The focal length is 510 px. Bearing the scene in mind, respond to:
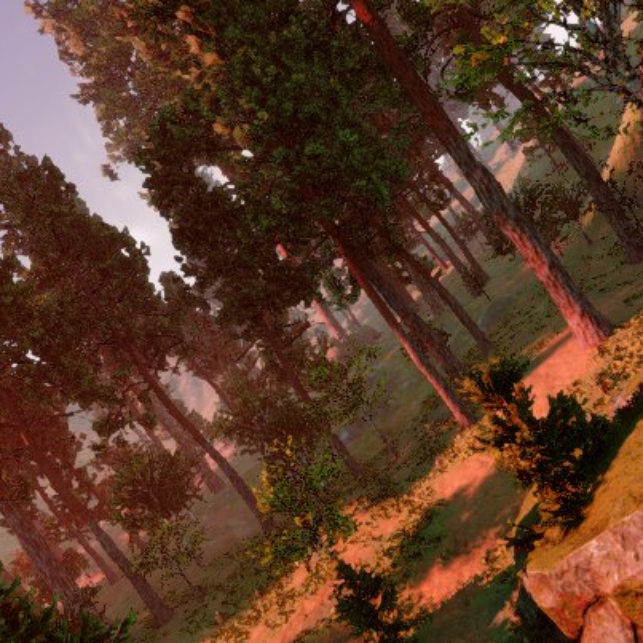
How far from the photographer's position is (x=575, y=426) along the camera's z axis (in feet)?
34.6

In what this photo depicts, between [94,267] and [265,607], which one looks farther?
[94,267]

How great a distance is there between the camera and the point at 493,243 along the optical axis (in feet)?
115

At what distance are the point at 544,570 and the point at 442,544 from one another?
868 cm

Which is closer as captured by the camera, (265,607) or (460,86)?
(265,607)

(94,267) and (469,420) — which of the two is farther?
(94,267)

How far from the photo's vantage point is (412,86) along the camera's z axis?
2295 cm

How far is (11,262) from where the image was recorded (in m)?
32.5

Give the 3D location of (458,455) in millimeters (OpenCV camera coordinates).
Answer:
(6137, 6067, 22277)

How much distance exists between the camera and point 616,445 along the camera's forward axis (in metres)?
10.1

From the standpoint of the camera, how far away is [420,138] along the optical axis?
4698 centimetres

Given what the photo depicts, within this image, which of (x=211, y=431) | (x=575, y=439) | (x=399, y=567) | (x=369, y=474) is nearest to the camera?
(x=575, y=439)

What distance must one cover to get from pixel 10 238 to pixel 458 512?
52.4 metres

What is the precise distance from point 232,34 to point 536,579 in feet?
79.5

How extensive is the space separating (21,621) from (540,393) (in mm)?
20646

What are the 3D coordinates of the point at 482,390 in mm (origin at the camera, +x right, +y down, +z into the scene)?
(3412, 1500, 10728)

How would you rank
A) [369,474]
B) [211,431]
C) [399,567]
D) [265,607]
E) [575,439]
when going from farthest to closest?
[211,431]
[369,474]
[265,607]
[399,567]
[575,439]

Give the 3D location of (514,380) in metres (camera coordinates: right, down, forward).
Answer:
(4.07, 1.29, 10.72)

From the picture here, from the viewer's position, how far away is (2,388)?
1193 inches

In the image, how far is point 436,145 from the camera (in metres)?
72.2

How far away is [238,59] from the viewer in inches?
930

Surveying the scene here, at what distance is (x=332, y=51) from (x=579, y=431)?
20791 mm

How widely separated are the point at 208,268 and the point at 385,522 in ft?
64.9
